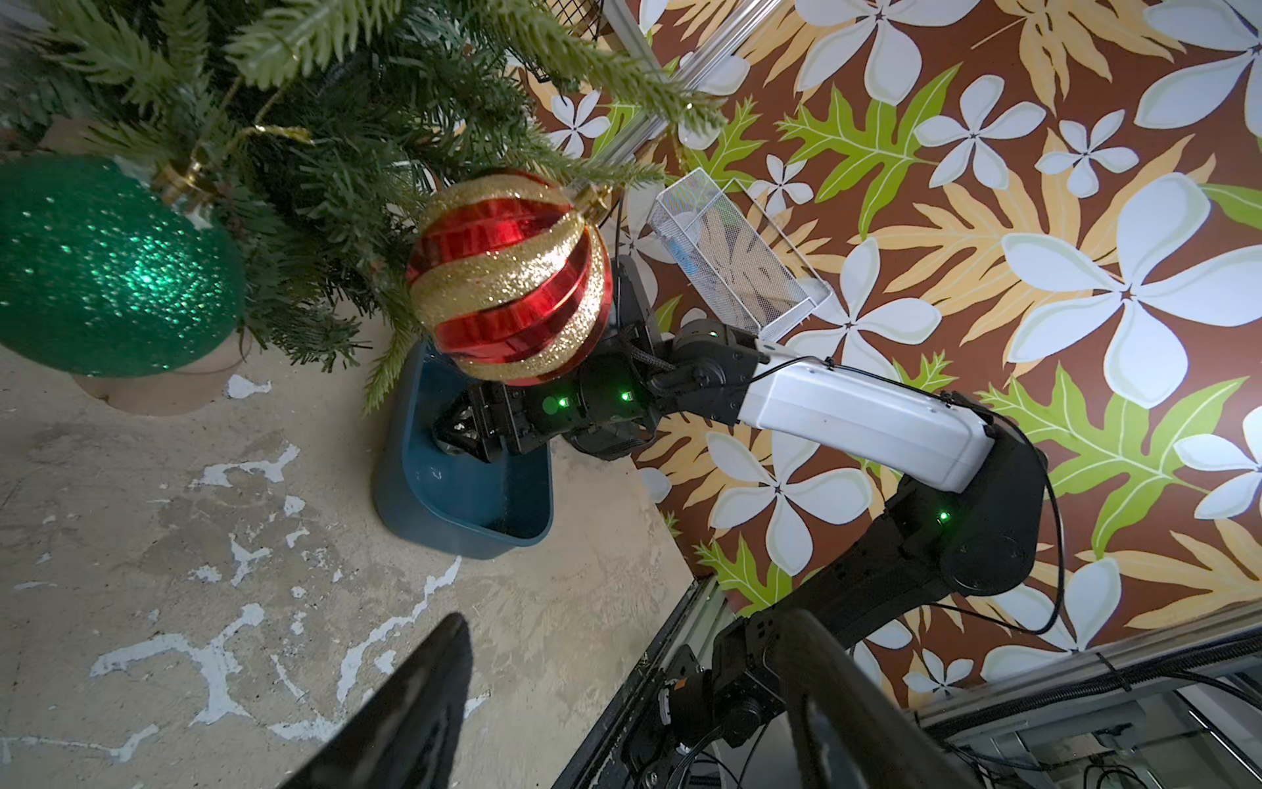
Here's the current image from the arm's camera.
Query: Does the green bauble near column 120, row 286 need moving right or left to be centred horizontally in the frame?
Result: Right.
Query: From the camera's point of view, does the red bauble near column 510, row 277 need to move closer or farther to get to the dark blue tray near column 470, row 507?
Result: Farther.
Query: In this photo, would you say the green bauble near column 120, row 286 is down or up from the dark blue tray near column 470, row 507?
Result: Up.
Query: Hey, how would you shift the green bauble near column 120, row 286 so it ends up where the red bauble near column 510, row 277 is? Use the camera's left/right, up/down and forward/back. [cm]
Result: Right by 9.2 cm, up by 0.9 cm, forward by 3.2 cm.
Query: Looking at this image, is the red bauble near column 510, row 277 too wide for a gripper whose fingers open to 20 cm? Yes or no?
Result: No.
